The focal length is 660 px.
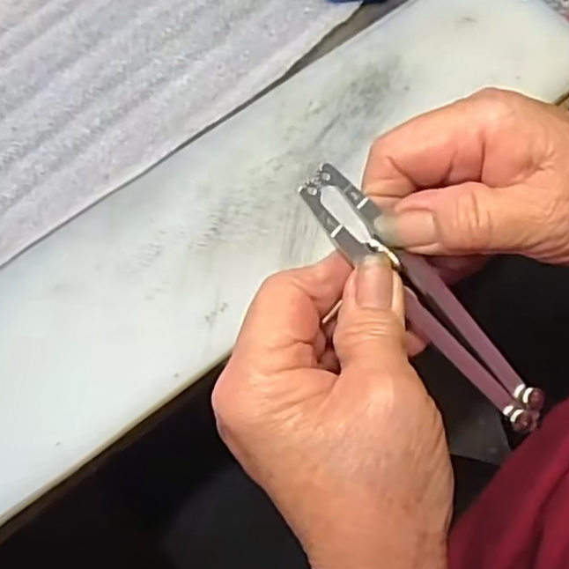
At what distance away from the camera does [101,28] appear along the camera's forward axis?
13.81 inches

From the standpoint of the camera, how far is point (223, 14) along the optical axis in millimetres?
351

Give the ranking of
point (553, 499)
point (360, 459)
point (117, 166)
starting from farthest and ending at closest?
point (117, 166) > point (553, 499) > point (360, 459)

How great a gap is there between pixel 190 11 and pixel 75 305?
0.170 meters

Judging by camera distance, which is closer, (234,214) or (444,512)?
(444,512)

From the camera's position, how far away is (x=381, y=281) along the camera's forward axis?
0.684 ft

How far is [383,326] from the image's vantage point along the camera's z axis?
0.202m

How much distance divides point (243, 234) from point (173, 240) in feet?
0.101

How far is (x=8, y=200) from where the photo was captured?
1.033ft

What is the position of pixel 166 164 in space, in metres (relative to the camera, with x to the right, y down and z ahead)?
(-0.054, -0.056, 0.311)

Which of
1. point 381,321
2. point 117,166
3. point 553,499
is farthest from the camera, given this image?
point 117,166

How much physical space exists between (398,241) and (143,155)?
0.154 m

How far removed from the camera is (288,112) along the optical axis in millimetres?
319

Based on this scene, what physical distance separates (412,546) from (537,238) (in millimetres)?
97

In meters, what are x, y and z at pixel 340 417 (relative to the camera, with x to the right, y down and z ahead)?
(0.015, 0.036, 0.177)

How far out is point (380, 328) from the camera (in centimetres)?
20.1

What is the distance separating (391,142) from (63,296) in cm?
15.7

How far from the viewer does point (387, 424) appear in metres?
0.176

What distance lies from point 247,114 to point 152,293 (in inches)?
3.89

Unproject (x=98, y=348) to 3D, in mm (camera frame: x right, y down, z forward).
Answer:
(-76, 26, 279)

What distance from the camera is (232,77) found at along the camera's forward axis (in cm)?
33.4

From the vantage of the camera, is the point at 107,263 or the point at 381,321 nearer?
the point at 381,321

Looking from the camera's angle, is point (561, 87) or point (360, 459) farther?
point (561, 87)
